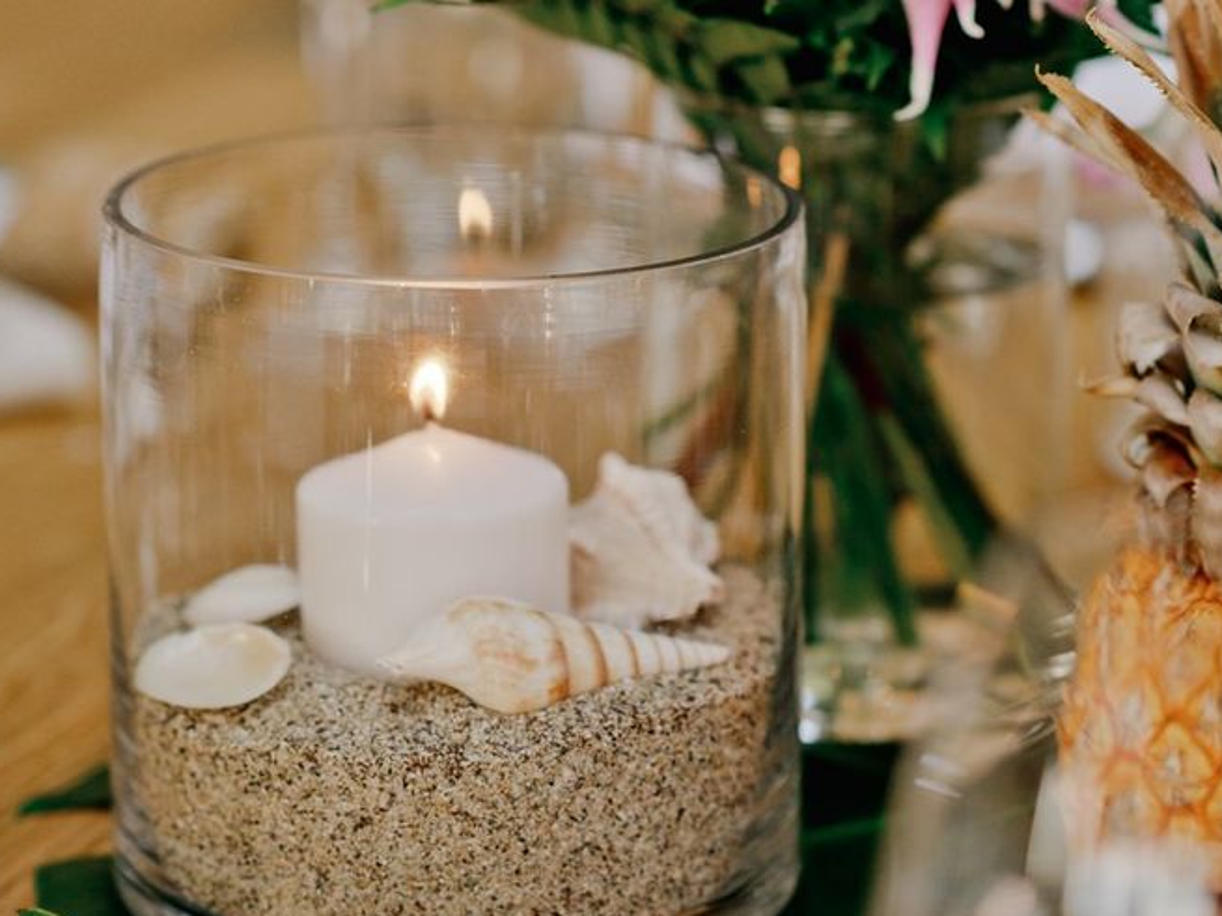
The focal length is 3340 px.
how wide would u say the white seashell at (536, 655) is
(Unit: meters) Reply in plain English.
To fit around the white seashell at (536, 655), the fingers should spread 0.021 meters.
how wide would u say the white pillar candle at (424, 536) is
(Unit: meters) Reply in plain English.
To fit around the white pillar candle at (424, 536), the fingers should spread 0.060 meters.
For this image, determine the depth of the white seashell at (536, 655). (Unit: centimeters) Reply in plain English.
The white seashell at (536, 655) sits 70.4 centimeters from the camera.
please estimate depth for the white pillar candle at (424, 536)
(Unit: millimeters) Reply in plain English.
From the lens, the white pillar candle at (424, 536) is about 713 millimeters away.
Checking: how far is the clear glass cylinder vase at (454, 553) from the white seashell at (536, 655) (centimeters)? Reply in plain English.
Taking depth into account, the clear glass cylinder vase at (454, 553) and the white seashell at (536, 655) are 3.0 centimeters apart.
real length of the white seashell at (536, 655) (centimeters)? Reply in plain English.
The maximum extent of the white seashell at (536, 655) is roughly 7.2 centimeters.
